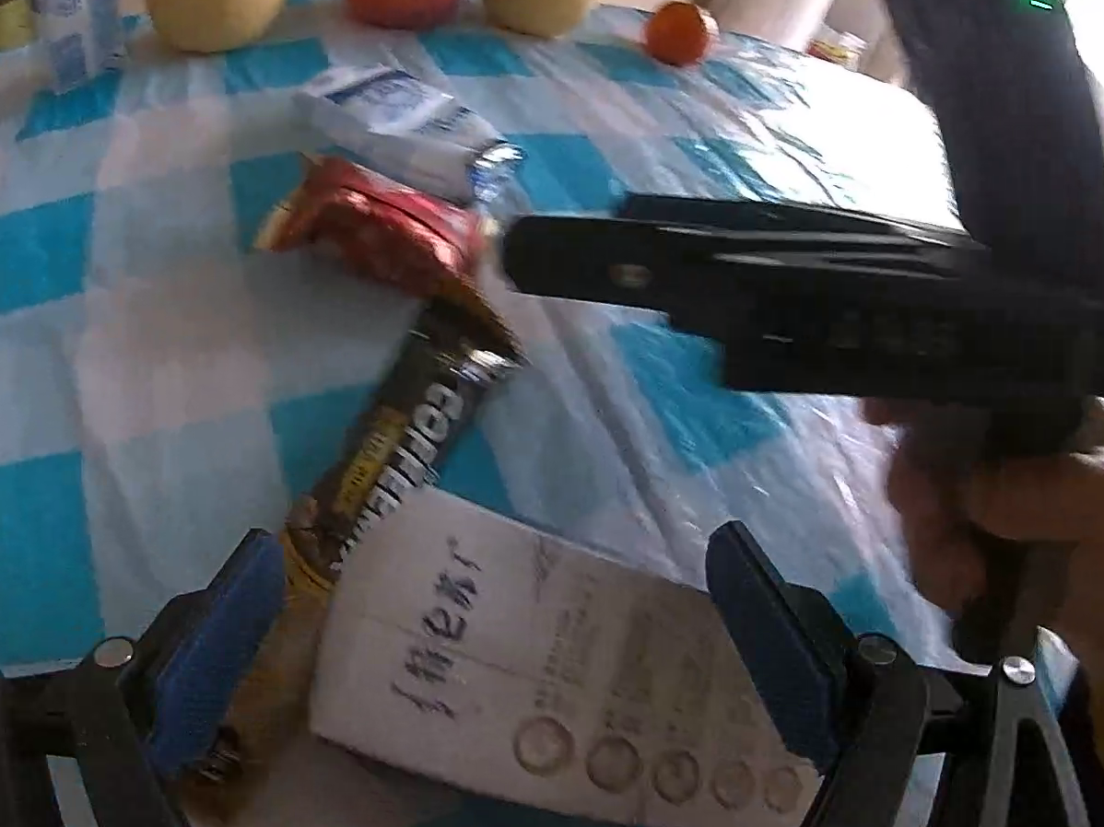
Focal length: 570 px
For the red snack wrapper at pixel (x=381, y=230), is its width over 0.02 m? Yes.
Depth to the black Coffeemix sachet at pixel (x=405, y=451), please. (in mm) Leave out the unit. 132
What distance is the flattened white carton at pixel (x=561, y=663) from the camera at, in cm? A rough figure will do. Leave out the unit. 10
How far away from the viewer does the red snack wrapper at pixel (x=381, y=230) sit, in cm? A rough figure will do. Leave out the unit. 16
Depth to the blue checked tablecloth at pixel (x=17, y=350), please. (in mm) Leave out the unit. 128
